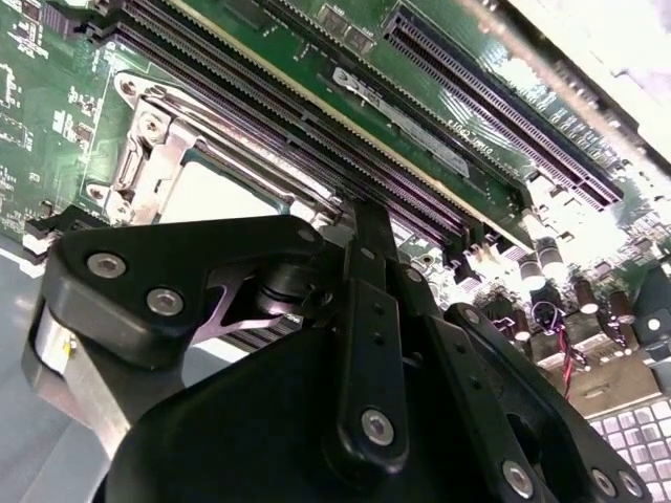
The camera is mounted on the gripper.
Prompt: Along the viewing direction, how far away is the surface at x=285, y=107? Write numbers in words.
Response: One hundred thirty-three millimetres

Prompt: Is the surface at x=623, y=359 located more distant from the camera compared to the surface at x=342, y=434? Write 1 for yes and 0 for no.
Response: 1

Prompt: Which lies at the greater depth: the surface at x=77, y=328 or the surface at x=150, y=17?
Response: The surface at x=150, y=17

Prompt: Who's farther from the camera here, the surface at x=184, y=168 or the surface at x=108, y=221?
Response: The surface at x=108, y=221

